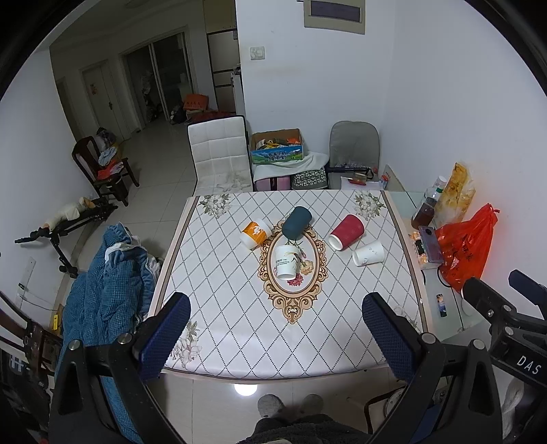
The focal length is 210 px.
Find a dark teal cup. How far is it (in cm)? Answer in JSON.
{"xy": [296, 221], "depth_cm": 68.6}
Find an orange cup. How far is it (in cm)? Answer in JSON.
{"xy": [255, 234], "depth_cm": 65.4}
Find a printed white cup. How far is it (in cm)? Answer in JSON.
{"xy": [286, 262], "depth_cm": 59.4}
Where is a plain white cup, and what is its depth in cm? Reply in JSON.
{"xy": [368, 253], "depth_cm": 59.8}
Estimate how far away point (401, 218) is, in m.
0.762
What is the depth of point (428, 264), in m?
0.581
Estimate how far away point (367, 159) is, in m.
1.397
